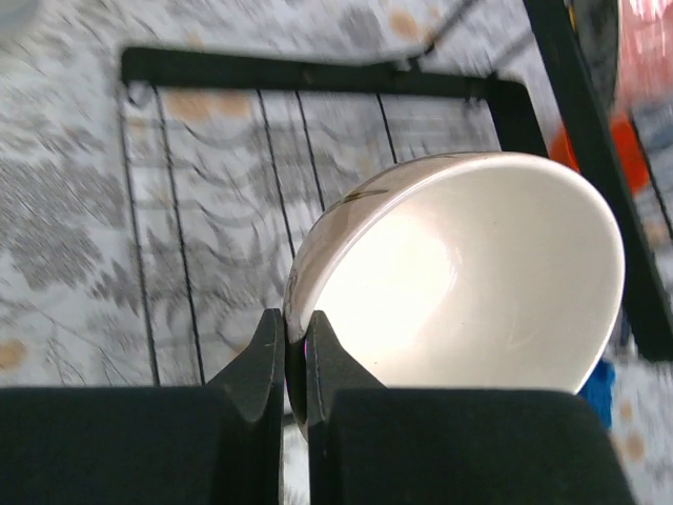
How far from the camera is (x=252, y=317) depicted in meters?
0.375

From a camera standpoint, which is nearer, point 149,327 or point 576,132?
point 576,132

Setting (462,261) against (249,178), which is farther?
(249,178)

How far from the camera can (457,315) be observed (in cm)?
19.2

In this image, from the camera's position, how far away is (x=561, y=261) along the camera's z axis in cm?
16.6

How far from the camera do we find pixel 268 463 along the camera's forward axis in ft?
0.168

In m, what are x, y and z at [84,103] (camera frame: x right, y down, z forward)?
(-0.209, -0.124, 0.362)

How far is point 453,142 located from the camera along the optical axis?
526 millimetres

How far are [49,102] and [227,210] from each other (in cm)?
16.6

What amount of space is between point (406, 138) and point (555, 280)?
35.2cm

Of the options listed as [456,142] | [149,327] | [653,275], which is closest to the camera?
[653,275]

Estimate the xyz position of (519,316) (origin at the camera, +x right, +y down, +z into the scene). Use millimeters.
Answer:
(72, 25, 183)

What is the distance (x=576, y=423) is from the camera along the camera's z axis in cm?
3.4

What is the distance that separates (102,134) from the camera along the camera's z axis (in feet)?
1.185

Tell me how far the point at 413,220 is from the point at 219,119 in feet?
0.957

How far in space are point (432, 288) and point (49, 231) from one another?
0.291 m

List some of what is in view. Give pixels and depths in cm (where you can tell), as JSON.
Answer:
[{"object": "white bowl", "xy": [481, 274], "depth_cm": 18.7}, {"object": "black wire dish rack", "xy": [302, 74]}]

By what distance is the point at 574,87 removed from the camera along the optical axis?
223mm
